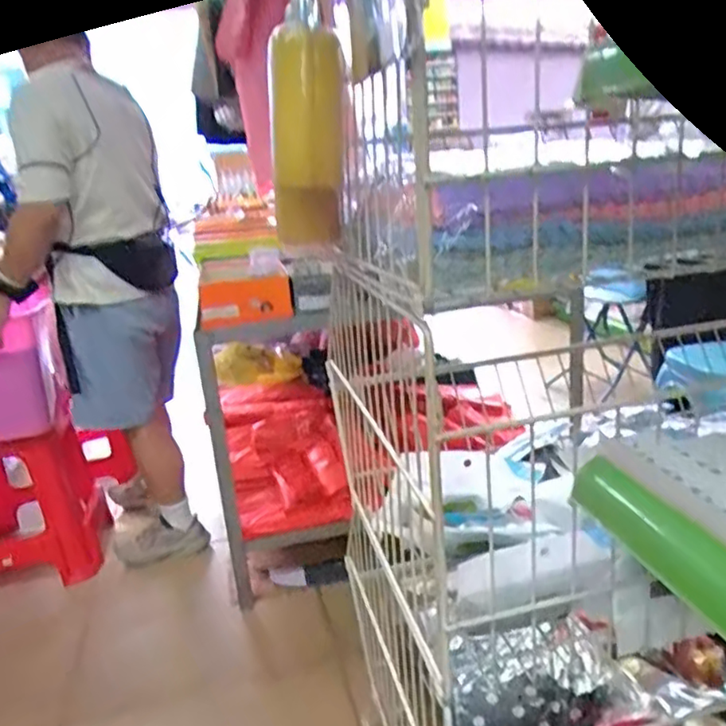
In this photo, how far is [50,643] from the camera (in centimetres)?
161.5

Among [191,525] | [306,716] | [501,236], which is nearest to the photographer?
[501,236]

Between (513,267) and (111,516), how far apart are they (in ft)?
7.07

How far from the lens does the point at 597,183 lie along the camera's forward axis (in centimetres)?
40.5

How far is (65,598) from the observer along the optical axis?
178.7 cm

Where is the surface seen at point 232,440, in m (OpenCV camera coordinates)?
(-0.413, 0.245, 1.988)

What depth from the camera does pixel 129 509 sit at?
225.8cm

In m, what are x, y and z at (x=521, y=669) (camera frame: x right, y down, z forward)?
(0.180, 0.349, 0.717)

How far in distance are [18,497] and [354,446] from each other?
172.8 cm

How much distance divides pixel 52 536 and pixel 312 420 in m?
0.92

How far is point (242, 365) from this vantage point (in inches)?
102.04

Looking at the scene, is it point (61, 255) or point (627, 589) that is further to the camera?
point (61, 255)

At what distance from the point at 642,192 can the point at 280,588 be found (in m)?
1.57

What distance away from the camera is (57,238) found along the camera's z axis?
1.55 metres

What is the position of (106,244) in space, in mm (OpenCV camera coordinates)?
(-634, -292, 1559)

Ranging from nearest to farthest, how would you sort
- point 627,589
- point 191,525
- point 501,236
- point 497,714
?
point 501,236, point 627,589, point 497,714, point 191,525

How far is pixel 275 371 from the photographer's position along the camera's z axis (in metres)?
2.46

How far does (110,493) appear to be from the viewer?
220.6 centimetres

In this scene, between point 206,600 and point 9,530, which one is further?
point 9,530

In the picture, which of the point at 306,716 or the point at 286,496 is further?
the point at 286,496

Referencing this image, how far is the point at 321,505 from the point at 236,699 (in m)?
0.56

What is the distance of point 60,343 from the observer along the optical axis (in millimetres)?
1735

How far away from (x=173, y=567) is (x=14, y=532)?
666mm
